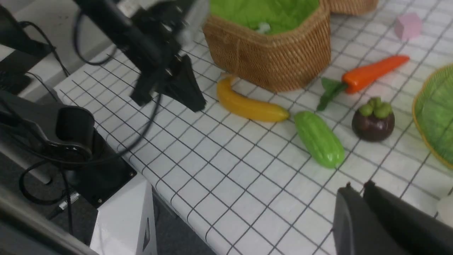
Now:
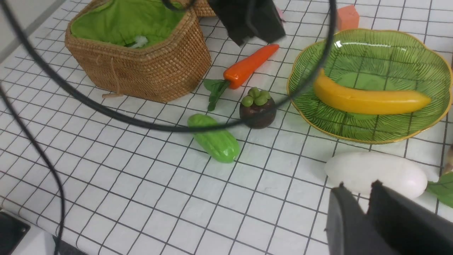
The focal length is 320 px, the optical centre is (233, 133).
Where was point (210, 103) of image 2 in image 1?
[320, 103]
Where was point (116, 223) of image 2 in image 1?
[209, 192]
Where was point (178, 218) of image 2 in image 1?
[266, 206]
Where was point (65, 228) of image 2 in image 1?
[164, 183]
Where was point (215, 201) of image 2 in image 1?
[306, 202]
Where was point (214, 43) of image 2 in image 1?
[337, 42]
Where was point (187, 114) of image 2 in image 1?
[295, 109]
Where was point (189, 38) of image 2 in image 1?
[317, 32]
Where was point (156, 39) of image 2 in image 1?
[279, 28]
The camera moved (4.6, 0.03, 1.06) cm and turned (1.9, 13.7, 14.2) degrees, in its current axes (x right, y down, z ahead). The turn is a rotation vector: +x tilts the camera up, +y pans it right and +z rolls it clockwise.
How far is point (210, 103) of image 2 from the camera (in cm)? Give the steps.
In image 1: (320, 103)
Lens distortion: small
Corrected for the turn = (320, 103) rotated by (-1.9, -13.7, -14.2) degrees = (234, 104)
Shift in x = 234 - 210 = 24 px
Pixels from centre = 234 - 233 = 1 px
Depth = (focal length × move right - pixels from centre × move ahead) / shift = (320 × 4.6 - 1 × 1.06) / 24 = (1472 - 1.06) / 24 = 1470.94 / 24 = 61.3 cm
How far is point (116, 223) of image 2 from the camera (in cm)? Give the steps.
In image 1: (209, 192)
Lens distortion: small
Corrected for the turn = (209, 192) rotated by (-1.9, -13.7, -14.2) degrees = (147, 220)
Shift in x = 147 - 116 = 31 px
Pixels from centre = 147 - 233 = -86 px
Depth = (focal length × move right - pixels from centre × move ahead) / shift = (320 × 4.6 - (-86) × 1.06) / 31 = (1472 - (-91.16)) / 31 = 1563.16 / 31 = 50.4 cm
